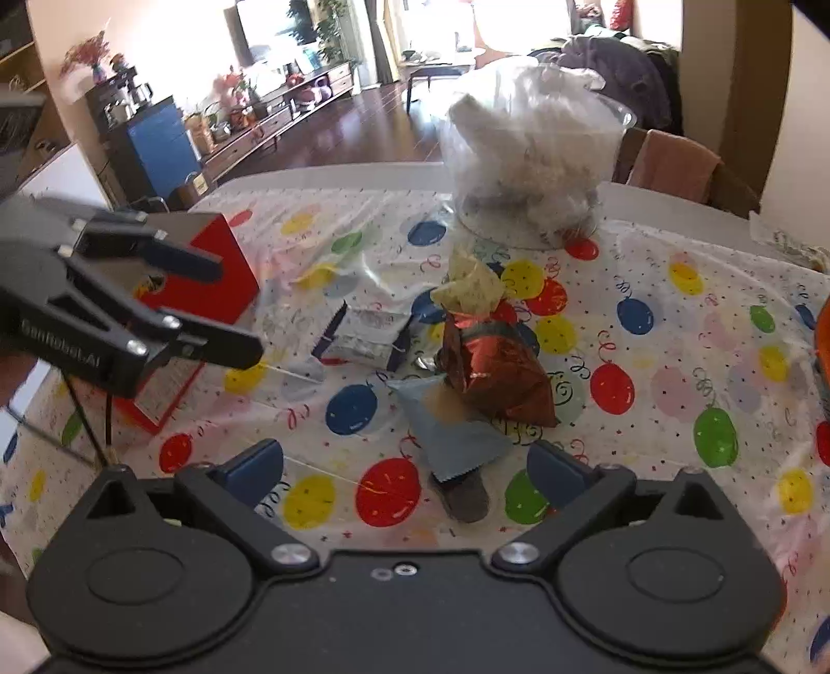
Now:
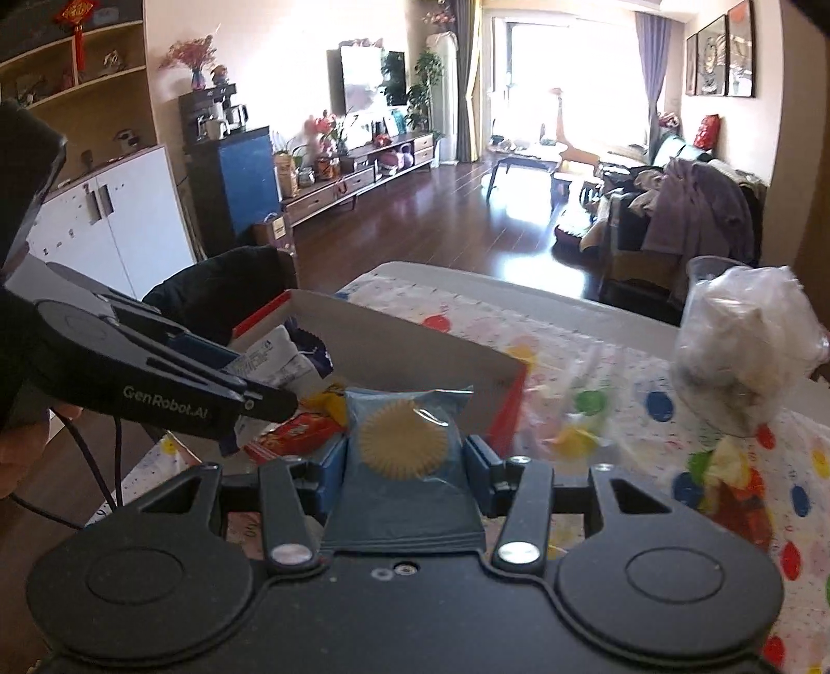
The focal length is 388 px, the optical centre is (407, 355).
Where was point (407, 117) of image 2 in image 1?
[320, 52]
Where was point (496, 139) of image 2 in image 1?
[407, 54]
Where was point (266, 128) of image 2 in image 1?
[170, 98]
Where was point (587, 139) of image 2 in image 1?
[506, 40]
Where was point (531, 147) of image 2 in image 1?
[444, 55]
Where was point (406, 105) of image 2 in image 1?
[316, 41]
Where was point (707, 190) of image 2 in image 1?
[609, 61]
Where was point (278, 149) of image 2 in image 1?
[190, 113]
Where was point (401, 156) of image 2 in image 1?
[317, 90]
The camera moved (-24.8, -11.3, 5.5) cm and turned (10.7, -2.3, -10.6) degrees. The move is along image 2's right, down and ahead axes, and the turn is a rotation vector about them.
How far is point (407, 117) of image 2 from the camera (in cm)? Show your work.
In image 1: (320, 52)
Lens distortion: too large to triangulate
Depth by eye ≈ 377.9 cm
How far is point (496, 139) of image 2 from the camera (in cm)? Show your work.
In image 1: (407, 54)
Lens distortion: too large to triangulate
Depth by eye ≈ 316.0 cm
